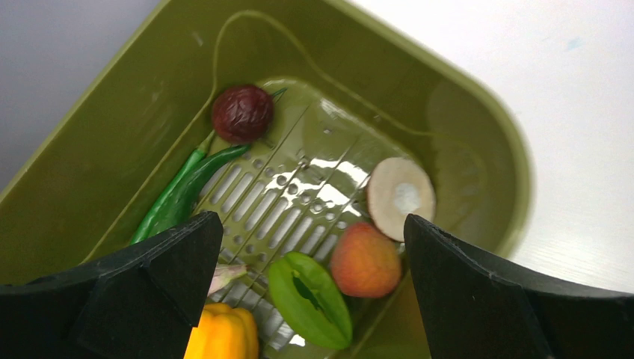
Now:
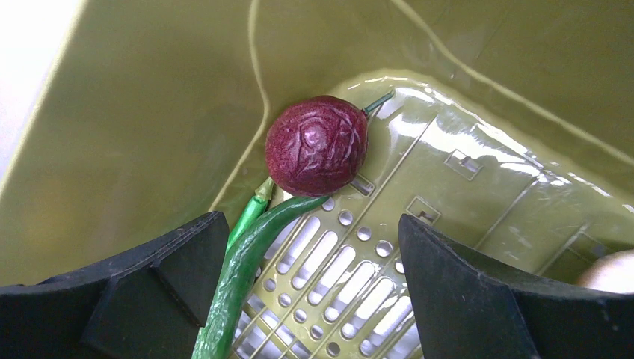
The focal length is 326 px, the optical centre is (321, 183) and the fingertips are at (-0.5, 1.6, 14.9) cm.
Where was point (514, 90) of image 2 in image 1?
[345, 86]
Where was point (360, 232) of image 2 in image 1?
[267, 171]
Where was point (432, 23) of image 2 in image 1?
[309, 50]
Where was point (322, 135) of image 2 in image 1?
[249, 103]
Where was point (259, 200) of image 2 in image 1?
[199, 152]
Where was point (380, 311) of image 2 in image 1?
[280, 219]
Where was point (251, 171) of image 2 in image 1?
[193, 133]
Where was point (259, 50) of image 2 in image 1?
[220, 52]
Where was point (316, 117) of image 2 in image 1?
[246, 93]
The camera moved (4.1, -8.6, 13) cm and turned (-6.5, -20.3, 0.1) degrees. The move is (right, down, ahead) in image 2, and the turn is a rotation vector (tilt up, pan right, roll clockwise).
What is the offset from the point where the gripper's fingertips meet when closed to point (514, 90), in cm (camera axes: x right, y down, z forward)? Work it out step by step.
Same point in image 1: (345, 86)
Lens distortion: small
With the camera's turn undone = (345, 86) rotated by (6.5, 20.3, -0.1) degrees = (474, 32)
Disparity in y = 32 − 90 = -58 px
Pixels from centre = 32 − 183 = -151 px
Depth = (focal length × move down − pixels from centre × move ahead) ÷ disparity = (326 × (-8.6) − (-151) × 13) ÷ (-58) = (-2803.6 − (-1963)) ÷ (-58) = -840.6 ÷ (-58) = 14.5 cm
Right of the camera = (x − centre x) × depth ÷ focal length = (514 − 321) × 14.5 ÷ 326 = 8.6 cm
Down from the camera = (y − centre y) × depth ÷ focal length = (90 − 183) × 14.5 ÷ 326 = -4.1 cm
Offset = (right, down, depth) − fingertips = (8.6, -4.1, 14.5) − (-0.5, 1.6, 14.9) = (9.1, -5.7, -0.4) cm
Between the fingers? no
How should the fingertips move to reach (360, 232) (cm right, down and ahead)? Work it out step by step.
Same point in image 1: (267, 171)
Lens distortion: small
With the camera's turn undone = (267, 171) rotated by (6.5, 20.3, -0.1) degrees = (384, 133)
Disparity in y = 133 − 232 = -99 px
Pixels from centre = 133 − 183 = -50 px
Depth = (focal length × move down − pixels from centre × move ahead) ÷ disparity = (326 × (-8.6) − (-50) × 13) ÷ (-99) = (-2803.6 − (-650)) ÷ (-99) = -2153.6 ÷ (-99) = 21.8 cm
Right of the camera = (x − centre x) × depth ÷ focal length = (360 − 321) × 21.8 ÷ 326 = 2.6 cm
Down from the camera = (y − centre y) × depth ÷ focal length = (232 − 183) × 21.8 ÷ 326 = 3.3 cm
Offset = (right, down, depth) − fingertips = (2.6, 3.3, 21.8) − (-0.5, 1.6, 14.9) = (3.1, 1.7, 6.9) cm
Between the fingers? no
